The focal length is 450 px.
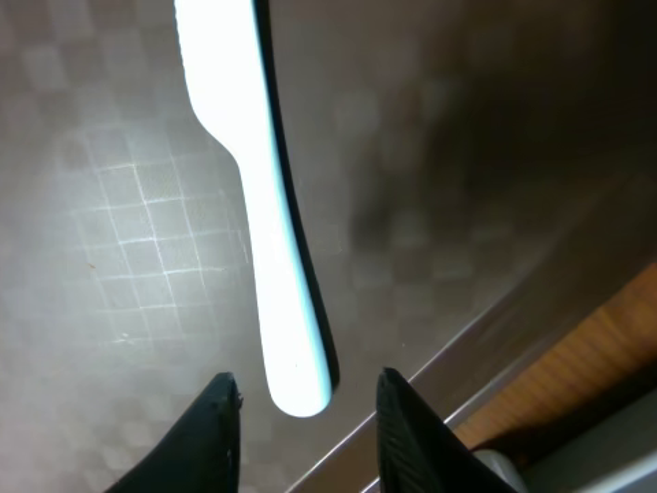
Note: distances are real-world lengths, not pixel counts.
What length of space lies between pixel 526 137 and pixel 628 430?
0.329ft

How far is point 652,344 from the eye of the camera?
15.2cm

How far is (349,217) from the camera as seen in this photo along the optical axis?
138mm

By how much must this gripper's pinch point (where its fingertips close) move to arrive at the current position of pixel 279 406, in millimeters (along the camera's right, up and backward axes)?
(-14, -25, -70)

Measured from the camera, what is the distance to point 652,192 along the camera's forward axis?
131 millimetres

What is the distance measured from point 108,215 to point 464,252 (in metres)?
0.115

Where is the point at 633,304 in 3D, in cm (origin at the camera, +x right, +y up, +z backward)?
(9.9, -1.9, -14.7)

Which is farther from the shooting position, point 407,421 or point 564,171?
point 564,171

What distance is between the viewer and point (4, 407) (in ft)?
0.571

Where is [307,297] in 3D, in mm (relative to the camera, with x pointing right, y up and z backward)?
(-7, -17, -148)

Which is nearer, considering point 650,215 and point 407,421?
point 407,421

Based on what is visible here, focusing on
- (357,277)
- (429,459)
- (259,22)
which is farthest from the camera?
(357,277)

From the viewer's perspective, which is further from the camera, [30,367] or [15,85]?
[30,367]

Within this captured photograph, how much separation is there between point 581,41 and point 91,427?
0.704 ft

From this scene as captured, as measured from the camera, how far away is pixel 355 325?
0.499ft

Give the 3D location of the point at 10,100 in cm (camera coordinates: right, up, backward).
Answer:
(-9.7, 4.4, -13.0)

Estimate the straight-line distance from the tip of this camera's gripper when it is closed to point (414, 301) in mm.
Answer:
64

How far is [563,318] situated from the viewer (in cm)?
13.9

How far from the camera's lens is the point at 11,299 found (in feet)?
0.509

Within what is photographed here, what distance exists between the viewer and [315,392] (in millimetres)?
160

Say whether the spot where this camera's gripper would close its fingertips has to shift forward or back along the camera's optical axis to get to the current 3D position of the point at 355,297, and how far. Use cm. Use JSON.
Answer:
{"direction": "forward", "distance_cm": 5.3}

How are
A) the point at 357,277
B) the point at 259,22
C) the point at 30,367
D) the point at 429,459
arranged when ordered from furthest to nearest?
the point at 30,367, the point at 357,277, the point at 259,22, the point at 429,459

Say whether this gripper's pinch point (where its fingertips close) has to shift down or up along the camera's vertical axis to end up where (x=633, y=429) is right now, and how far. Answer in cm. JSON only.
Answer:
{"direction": "down", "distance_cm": 2.4}

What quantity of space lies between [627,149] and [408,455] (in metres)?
0.108

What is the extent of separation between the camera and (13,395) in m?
0.171

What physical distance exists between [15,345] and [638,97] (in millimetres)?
221

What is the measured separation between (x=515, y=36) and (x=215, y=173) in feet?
0.301
